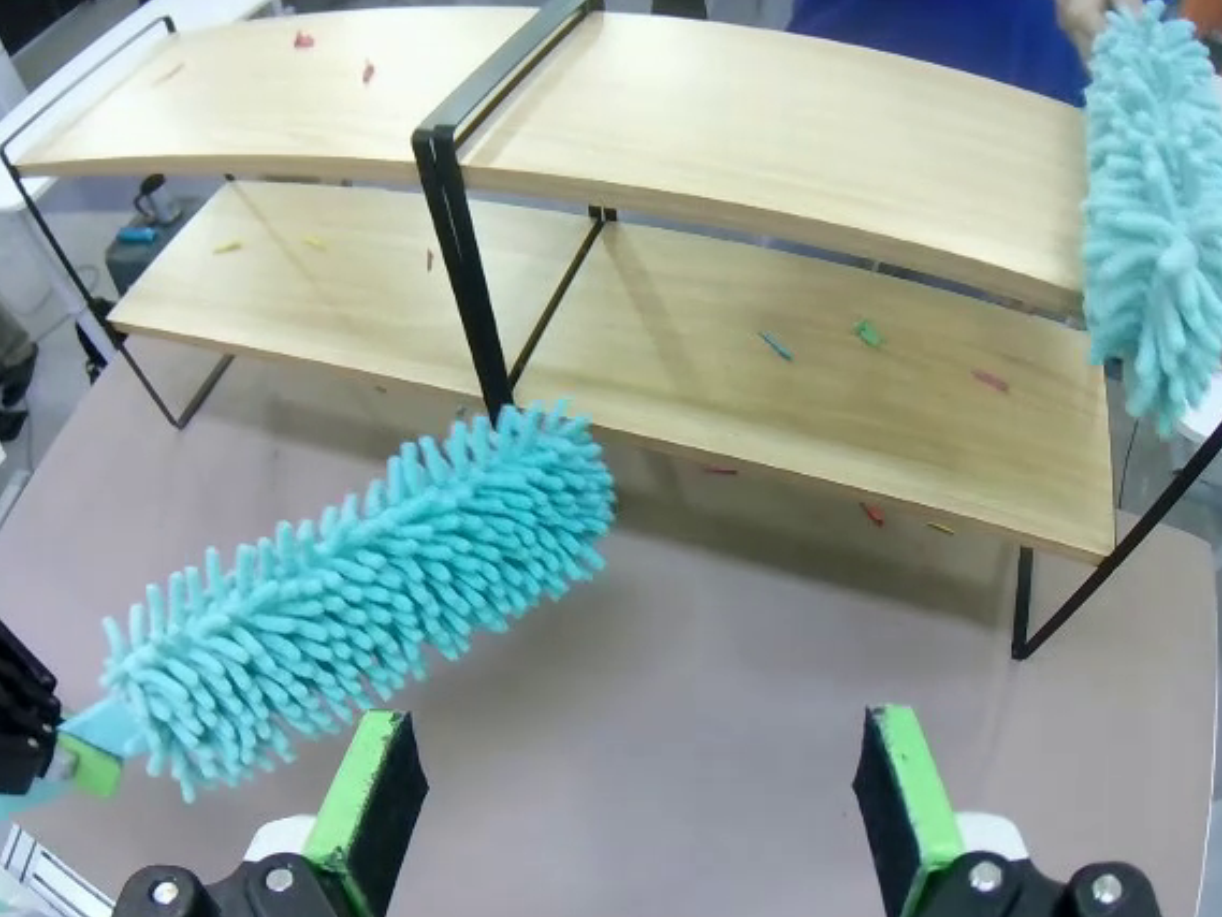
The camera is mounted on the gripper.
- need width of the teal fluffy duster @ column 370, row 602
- Approximately 91 mm.
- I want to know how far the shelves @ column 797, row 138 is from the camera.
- Roughly 333 mm from the viewpoint.
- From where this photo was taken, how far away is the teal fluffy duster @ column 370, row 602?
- Roughly 347 mm.
